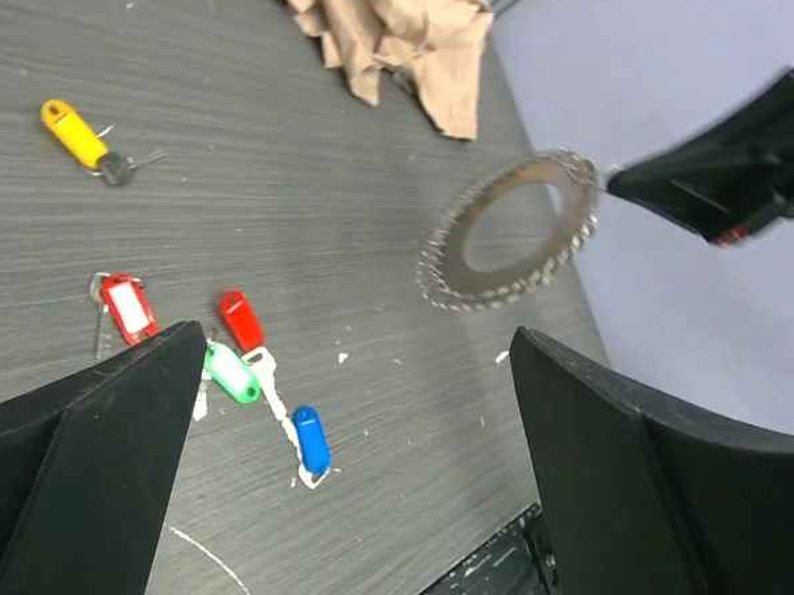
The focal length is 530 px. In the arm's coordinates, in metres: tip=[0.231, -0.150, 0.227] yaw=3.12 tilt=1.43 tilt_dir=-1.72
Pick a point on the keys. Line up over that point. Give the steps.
Keys: pixel (312, 442)
Where the gripper would land: (103, 443)
Error right in the picture: about 0.140 m
Error up in the picture: about 0.018 m
Picture right, in the arm's axes = (cos(yaw), sin(yaw)) = (cos(3.12), sin(3.12)) = (-1.000, 0.022)
Picture up, in the arm's axes = (-sin(yaw), cos(yaw)) = (-0.022, -1.000)
Move = error right * picture right + error up * picture up = 0.140 * (-1.000, 0.022) + 0.018 * (-0.022, -1.000) = (-0.140, -0.015) m
Target = tip + move = (0.231, -0.150) + (-0.140, -0.015) = (0.091, -0.165) m
Distance to move = sqrt((-0.140)^2 + (-0.015)^2) = 0.141 m
Lined up before moving (within 0.02 m)? 0.141 >= 0.02, so no
